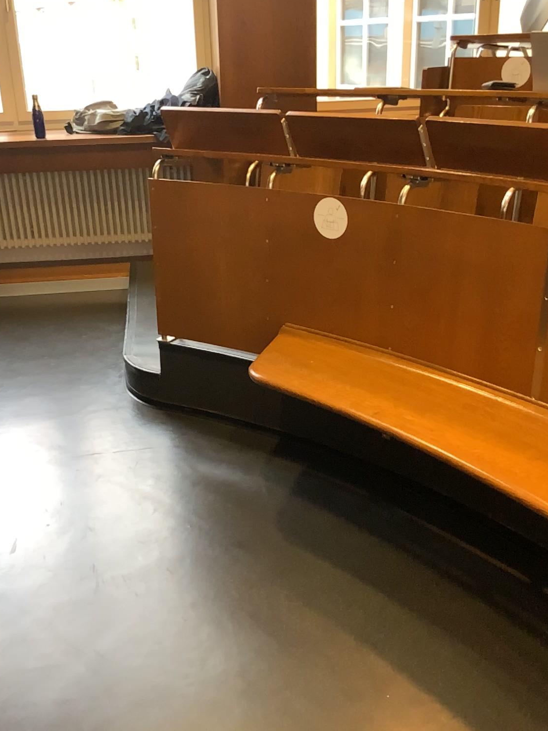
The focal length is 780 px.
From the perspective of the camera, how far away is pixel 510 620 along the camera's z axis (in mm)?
2145

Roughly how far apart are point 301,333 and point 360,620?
1.06 m

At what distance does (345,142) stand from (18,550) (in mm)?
1726

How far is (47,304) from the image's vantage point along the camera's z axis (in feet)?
15.8

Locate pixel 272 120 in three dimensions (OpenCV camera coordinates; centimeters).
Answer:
(-1, -90, 285)

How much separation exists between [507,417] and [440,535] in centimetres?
50

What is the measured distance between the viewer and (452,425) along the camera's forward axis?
2.17 m

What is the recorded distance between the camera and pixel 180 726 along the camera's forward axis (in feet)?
6.02

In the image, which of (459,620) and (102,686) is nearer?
(102,686)

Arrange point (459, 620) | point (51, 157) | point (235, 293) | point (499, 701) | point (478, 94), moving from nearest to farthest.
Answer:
point (499, 701) → point (459, 620) → point (235, 293) → point (478, 94) → point (51, 157)

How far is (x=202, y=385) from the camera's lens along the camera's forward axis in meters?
3.29

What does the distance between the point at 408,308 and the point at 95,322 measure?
2.43 meters

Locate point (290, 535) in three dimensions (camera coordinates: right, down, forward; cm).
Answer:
(5, 55, 253)

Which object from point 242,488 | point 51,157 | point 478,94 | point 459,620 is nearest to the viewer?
point 459,620

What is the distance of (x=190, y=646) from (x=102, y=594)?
353 millimetres

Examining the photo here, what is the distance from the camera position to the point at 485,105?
10.4 ft

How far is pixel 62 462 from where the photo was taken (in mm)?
2993

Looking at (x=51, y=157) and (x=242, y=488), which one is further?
(x=51, y=157)

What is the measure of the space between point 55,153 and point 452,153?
10.1 feet

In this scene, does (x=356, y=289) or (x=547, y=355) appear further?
(x=356, y=289)

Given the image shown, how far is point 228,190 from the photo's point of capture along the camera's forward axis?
2.91m

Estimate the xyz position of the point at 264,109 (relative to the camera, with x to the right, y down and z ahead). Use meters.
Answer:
(-0.03, -0.94, 2.87)

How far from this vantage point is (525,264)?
7.17ft
